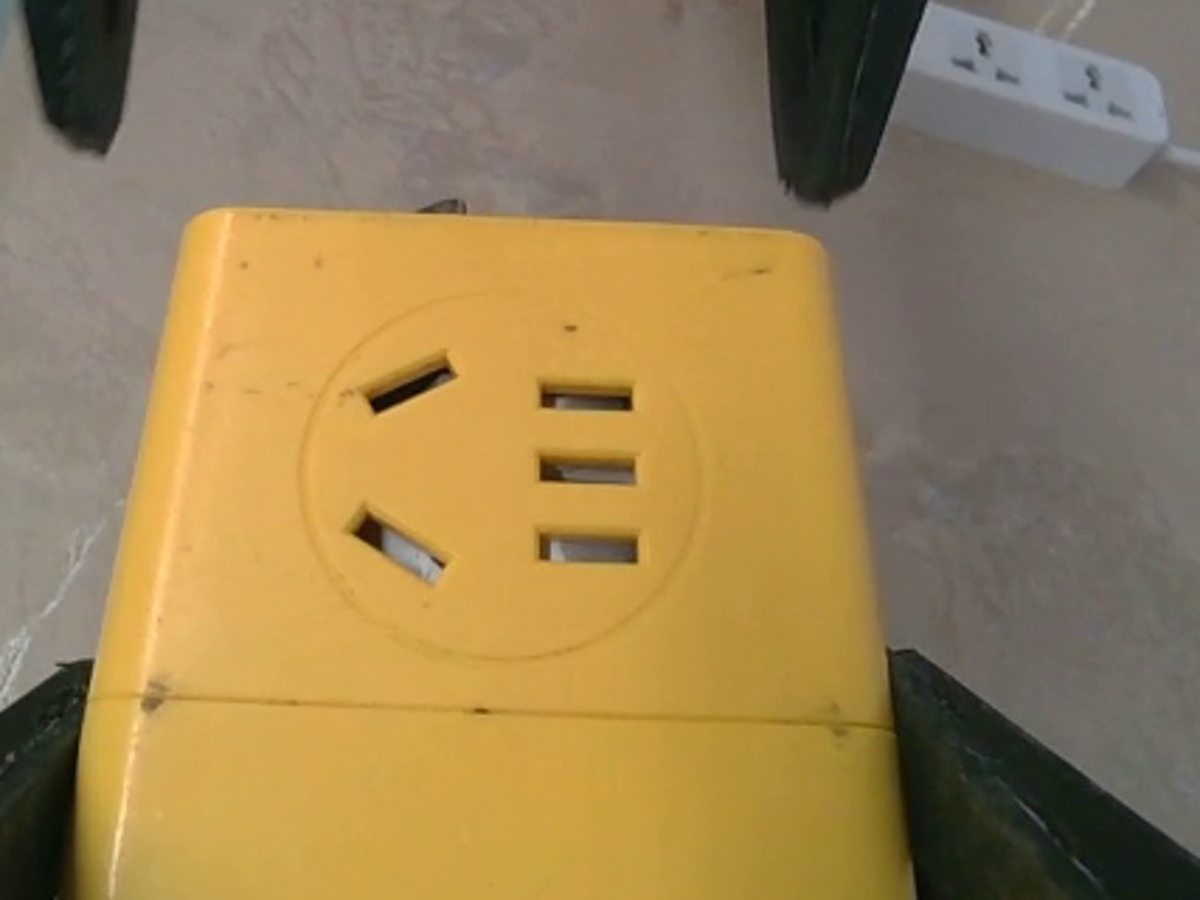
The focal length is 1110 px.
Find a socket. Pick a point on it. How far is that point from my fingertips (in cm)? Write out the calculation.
Where the fingertips would meet: at (491, 726), depth ≈ 9.6 cm
Socket: at (1010, 94), depth ≈ 45.0 cm
Forward = object depth − fingertip depth = 45.0 − 9.6 = 35.4 cm
Right of the fingertips ≈ 21.6 cm
Down from the fingertips ≈ -13.5 cm
Straight-line distance = √(forward² + right² + down²) = √(35.4² + 21.6² + (-13.5)²) = 43.6 cm
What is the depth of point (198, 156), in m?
0.398
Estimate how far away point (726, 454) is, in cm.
8.6
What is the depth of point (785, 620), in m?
0.080
